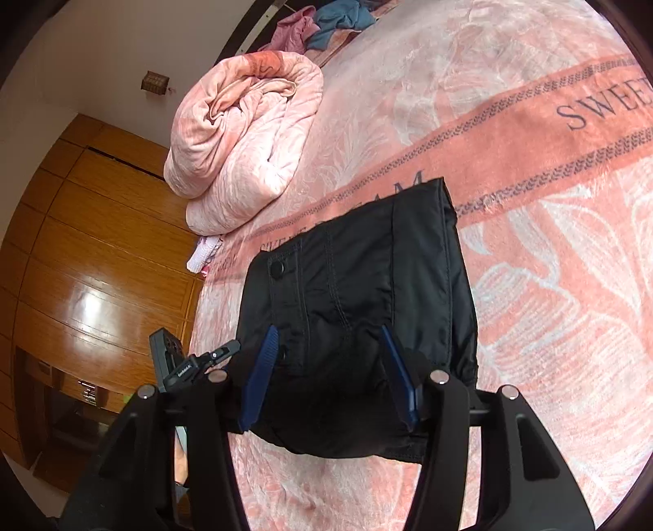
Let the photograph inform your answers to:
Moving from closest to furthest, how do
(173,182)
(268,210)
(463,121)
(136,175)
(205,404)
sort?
1. (205,404)
2. (463,121)
3. (268,210)
4. (173,182)
5. (136,175)

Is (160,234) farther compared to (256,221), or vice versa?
(160,234)

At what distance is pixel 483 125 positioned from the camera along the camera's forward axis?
0.645 ft

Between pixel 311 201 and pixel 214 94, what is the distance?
1.322ft

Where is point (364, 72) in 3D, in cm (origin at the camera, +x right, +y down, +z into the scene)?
(9.1, -49.1, 48.6)

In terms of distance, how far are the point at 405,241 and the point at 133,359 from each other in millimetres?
2230

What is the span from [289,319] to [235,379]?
0.139 metres

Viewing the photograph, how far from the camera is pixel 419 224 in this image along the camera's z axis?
151 millimetres

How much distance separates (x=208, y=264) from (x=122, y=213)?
58.51 inches

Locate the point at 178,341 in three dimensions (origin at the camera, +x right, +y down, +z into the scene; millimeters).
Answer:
(-263, 130, 371)

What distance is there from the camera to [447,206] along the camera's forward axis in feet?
0.489

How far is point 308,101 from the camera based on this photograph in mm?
620

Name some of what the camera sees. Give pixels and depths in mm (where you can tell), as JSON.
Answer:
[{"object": "pants", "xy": [359, 310], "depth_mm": 164}, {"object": "blanket", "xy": [550, 266]}]

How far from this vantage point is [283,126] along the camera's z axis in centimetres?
59.4

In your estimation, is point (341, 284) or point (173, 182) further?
point (173, 182)

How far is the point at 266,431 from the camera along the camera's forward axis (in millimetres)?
203

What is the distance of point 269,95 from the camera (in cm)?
59.0

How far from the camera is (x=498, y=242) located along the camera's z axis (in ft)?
0.533
